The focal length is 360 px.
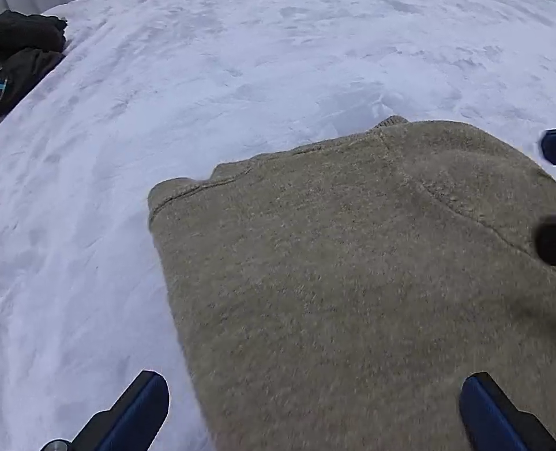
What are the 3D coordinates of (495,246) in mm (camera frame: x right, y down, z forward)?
(96, 7, 136)

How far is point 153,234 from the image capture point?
0.193 meters

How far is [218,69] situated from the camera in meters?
0.358

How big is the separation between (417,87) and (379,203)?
0.194 meters

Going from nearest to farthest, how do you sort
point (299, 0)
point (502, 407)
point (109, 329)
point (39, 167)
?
point (502, 407) < point (109, 329) < point (39, 167) < point (299, 0)

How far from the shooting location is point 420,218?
6.28 inches

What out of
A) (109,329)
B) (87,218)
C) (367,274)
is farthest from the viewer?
(87,218)

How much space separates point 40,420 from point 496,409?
0.219 m

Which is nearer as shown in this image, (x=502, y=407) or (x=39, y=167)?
(x=502, y=407)

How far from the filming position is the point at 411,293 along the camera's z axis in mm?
131

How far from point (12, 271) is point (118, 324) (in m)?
0.134

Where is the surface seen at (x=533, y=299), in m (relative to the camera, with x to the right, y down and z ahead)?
(0.103, 0.027, 0.115)

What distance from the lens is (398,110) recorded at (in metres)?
0.282

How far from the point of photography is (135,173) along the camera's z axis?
10.54 inches

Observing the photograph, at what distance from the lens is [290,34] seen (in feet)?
1.319

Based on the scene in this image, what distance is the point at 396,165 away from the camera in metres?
0.190

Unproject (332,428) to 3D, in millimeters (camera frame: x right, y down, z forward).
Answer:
(16, 64, 98)

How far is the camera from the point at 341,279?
0.139 m

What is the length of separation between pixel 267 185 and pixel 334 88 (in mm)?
166

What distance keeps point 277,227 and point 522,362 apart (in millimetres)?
122

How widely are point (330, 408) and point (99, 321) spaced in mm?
148

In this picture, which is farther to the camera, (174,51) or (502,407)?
(174,51)

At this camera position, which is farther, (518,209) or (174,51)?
(174,51)
